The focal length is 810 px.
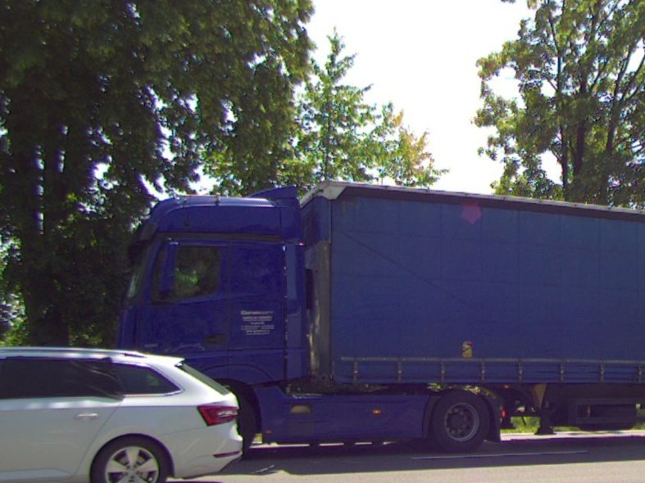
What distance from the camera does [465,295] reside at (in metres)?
12.7

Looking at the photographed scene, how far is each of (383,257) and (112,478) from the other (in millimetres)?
5655

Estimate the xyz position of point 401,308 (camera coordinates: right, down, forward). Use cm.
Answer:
(123, 98, 1240)

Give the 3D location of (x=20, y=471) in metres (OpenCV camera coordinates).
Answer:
(-2.71, 2.05, 7.82)

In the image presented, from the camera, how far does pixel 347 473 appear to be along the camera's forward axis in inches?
379

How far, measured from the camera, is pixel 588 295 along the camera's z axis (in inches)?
522

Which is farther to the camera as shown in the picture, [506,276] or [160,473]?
[506,276]

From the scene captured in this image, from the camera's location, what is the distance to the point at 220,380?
27.6 feet

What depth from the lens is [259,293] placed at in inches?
474

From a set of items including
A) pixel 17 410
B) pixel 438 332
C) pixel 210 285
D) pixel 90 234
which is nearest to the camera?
pixel 17 410

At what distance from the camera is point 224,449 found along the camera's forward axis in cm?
833

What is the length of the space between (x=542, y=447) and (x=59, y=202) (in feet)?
34.9

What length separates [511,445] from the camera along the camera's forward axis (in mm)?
12306

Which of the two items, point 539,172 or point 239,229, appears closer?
point 239,229

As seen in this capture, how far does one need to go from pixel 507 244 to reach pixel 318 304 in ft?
10.8

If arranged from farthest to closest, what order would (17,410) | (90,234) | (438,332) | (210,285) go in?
(90,234) > (438,332) > (210,285) > (17,410)

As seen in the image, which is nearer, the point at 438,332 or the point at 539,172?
the point at 438,332

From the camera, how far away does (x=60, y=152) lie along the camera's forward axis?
1695 centimetres

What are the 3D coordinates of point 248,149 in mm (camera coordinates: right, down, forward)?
(-1562, -1963, 19150)

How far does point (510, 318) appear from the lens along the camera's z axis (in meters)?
12.9

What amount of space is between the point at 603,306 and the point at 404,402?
3941 mm

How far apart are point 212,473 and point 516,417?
20.4ft

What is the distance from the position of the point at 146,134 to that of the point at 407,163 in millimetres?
8289
